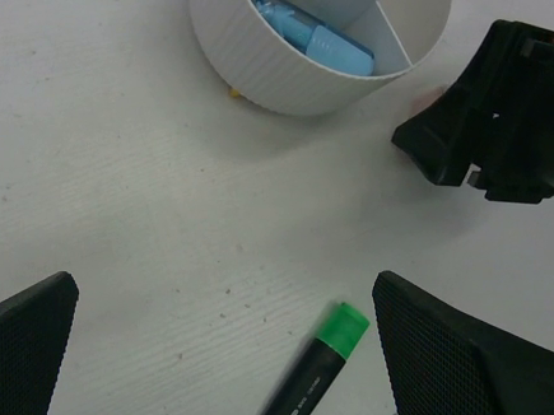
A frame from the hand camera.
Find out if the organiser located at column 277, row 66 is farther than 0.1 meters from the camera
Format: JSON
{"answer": true}
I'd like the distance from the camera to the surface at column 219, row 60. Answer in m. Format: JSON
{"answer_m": 0.290}
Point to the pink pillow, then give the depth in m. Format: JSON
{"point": null, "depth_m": null}
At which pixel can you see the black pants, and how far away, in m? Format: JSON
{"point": null, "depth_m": null}
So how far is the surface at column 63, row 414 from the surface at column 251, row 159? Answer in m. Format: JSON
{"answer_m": 0.194}
